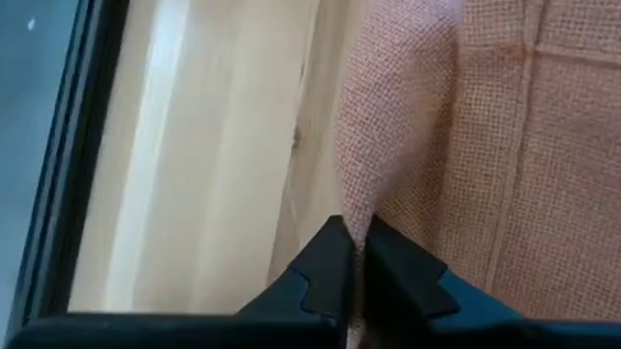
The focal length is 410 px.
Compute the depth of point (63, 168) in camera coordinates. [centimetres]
~26.0 centimetres
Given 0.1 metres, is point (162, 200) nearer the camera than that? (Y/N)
N
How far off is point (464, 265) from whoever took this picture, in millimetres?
~118 millimetres
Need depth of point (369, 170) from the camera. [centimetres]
~9.7 centimetres
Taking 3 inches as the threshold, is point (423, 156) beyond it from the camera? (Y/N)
Y
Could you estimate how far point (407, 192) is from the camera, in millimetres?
~114 millimetres
